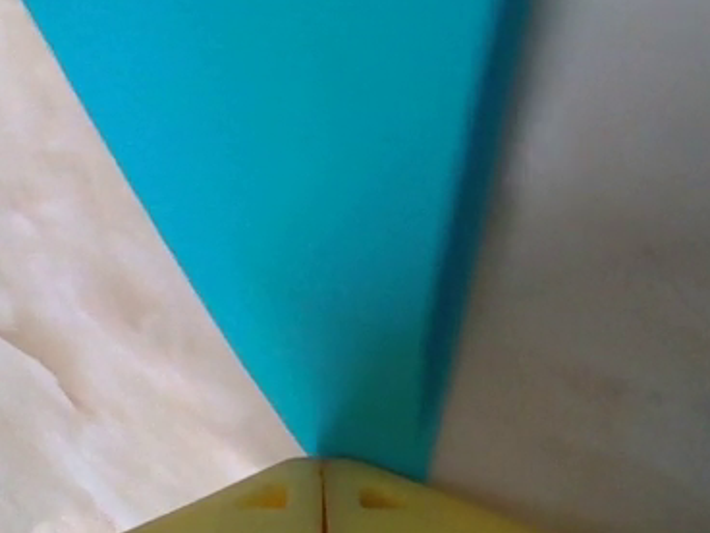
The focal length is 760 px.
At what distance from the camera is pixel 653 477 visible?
72 mm

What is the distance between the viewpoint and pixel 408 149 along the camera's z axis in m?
0.07

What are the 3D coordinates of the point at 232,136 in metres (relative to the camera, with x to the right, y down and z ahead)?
(-0.013, -0.014, 0.079)

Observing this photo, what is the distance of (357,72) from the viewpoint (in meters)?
0.07

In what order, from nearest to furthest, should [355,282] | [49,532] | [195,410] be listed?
[355,282], [195,410], [49,532]

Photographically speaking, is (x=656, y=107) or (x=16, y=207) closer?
(x=656, y=107)

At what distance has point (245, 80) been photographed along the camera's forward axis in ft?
0.24

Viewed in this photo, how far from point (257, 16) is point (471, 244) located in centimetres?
2.9

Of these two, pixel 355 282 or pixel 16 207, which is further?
pixel 16 207

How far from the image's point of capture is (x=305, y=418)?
3.63 inches

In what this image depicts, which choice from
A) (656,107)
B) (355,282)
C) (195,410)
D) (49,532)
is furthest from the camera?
(49,532)

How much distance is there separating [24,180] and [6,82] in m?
0.01

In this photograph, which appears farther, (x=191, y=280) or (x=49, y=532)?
(x=49, y=532)

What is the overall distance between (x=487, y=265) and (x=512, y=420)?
0.055 feet

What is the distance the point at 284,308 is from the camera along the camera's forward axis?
86 mm

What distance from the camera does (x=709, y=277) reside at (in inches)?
2.39

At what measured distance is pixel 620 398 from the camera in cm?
7.0

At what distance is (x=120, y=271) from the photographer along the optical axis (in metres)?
0.10

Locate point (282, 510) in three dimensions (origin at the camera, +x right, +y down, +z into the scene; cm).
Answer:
(-0.7, 2.5, 7.9)

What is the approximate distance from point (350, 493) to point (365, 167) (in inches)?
1.38

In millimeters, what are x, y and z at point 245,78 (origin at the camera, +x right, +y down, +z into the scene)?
(-11, -19, 75)
